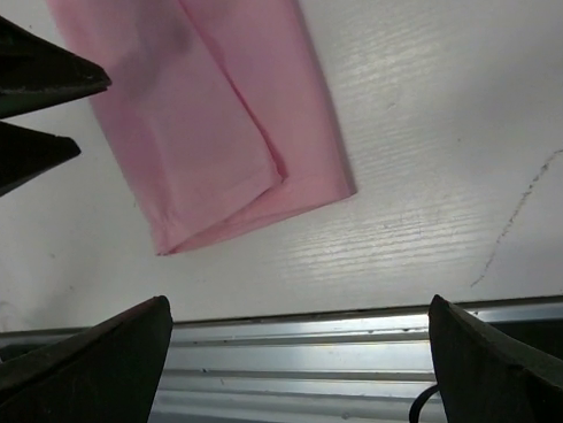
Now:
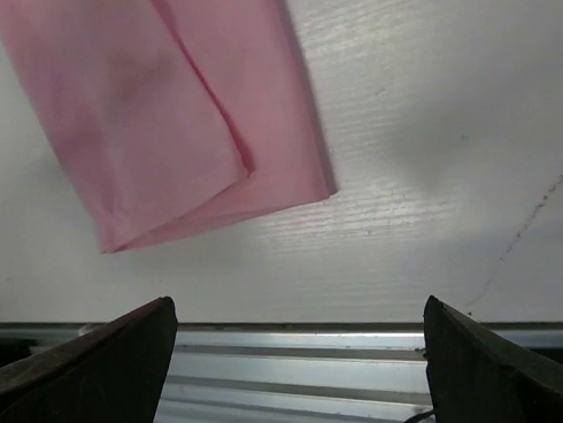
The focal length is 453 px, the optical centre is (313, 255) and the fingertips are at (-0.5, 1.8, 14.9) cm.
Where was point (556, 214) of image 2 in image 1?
[541, 201]
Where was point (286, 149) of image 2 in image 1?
[313, 158]
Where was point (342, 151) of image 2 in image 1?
[361, 157]
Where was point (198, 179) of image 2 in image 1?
[240, 186]
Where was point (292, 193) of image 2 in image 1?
[320, 195]
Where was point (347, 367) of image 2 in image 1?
[370, 350]
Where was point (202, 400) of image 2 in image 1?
[241, 390]
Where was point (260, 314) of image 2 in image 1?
[293, 305]
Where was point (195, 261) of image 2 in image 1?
[238, 259]
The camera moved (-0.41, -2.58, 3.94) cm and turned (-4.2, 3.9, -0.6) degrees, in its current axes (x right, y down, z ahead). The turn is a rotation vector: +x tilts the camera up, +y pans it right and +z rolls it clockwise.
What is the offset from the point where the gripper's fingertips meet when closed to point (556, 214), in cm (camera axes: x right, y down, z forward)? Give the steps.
In image 1: (541, 201)
Lens distortion: small
Without the rotation = (541, 201) rotated by (4.2, -3.9, 0.6) degrees = (507, 171)
Parallax in x = 507 - 556 = -49 px
Pixels from centre = 507 - 313 = 194 px
Depth = (focal length * move right - pixels from centre * move ahead) / parallax = (453 * (-0.41) - 194 * 3.94) / (-49) = (-185.73 - 764.36) / (-49) = -950.09 / (-49) = 19.4 cm
Right of the camera = (x - centre x) * depth / focal length = (556 - 313) * 19.4 / 453 = 10.4 cm
Down from the camera = (y - centre y) * depth / focal length = (214 - 255) * 19.4 / 453 = -1.8 cm
From the fingertips = (right, down, depth) - fingertips = (10.4, -1.8, 19.4) - (-0.5, 1.8, 14.9) = (10.9, -3.6, 4.5) cm
Between the fingers? no
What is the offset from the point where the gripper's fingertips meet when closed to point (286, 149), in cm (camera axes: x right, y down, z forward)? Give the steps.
In image 1: (313, 158)
Lens distortion: small
Without the rotation = (313, 158) rotated by (4.2, -3.9, 0.6) degrees = (283, 122)
Parallax in y = 122 - 149 = -27 px
Pixels from centre = 122 - 255 = -133 px
Depth = (focal length * move down - pixels from centre * move ahead) / parallax = (453 * (-2.58) - (-133) * 3.94) / (-27) = (-1168.74 - (-524.02)) / (-27) = -644.72 / (-27) = 23.9 cm
Right of the camera = (x - centre x) * depth / focal length = (286 - 313) * 23.9 / 453 = -1.4 cm
Down from the camera = (y - centre y) * depth / focal length = (149 - 255) * 23.9 / 453 = -5.6 cm
From the fingertips = (right, down, depth) - fingertips = (-1.4, -5.6, 23.9) - (-0.5, 1.8, 14.9) = (-0.9, -7.4, 9.0) cm
Between the fingers? no
